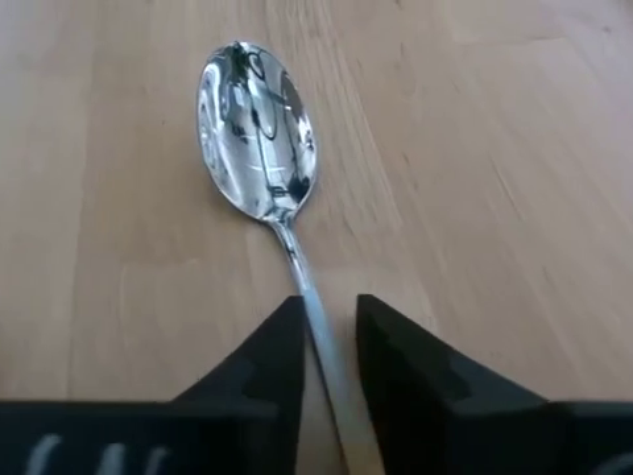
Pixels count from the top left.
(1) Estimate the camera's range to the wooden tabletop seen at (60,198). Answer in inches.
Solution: 4.4 inches.
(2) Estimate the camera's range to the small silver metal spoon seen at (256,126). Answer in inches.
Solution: 4.4 inches.
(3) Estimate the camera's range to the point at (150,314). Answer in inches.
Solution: 3.8 inches.
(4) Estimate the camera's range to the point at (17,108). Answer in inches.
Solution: 4.9 inches.
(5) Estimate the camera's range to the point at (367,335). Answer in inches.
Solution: 3.6 inches.
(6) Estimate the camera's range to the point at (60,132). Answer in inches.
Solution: 4.8 inches.
